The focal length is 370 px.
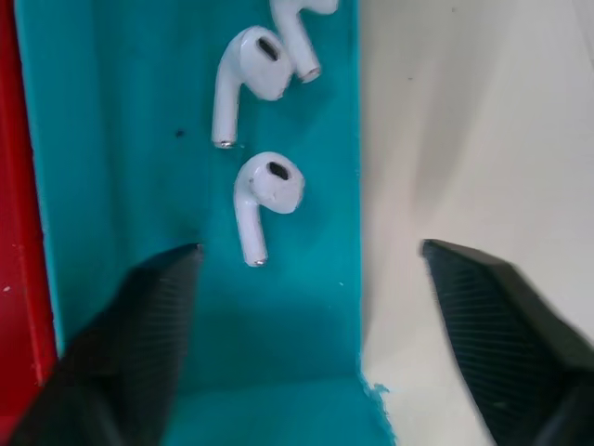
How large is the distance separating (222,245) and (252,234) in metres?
0.012

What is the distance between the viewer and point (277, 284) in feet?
0.411

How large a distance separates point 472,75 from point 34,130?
0.444 feet

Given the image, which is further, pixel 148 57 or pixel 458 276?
pixel 148 57

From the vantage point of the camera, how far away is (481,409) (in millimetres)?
74

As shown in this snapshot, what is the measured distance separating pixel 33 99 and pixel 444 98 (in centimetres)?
12.2

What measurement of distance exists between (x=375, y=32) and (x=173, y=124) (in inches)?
2.79

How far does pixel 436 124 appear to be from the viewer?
0.128 meters

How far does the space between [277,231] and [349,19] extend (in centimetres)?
7.2

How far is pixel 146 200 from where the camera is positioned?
0.117 metres

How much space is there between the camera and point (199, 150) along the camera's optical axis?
0.380 ft

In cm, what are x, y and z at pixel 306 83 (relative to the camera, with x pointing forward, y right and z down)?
(11.7, 0.5, -4.5)

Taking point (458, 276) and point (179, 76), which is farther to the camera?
point (179, 76)

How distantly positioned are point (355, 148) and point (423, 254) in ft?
0.141

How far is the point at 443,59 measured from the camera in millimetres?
126

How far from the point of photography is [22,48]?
79 millimetres

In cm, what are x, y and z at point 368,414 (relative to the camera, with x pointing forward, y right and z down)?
(11.9, 2.6, 6.3)

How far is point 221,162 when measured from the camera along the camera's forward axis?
0.383 ft

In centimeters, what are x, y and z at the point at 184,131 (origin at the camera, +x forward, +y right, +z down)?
(11.5, -3.4, -2.9)

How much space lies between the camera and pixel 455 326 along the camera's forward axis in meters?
0.084
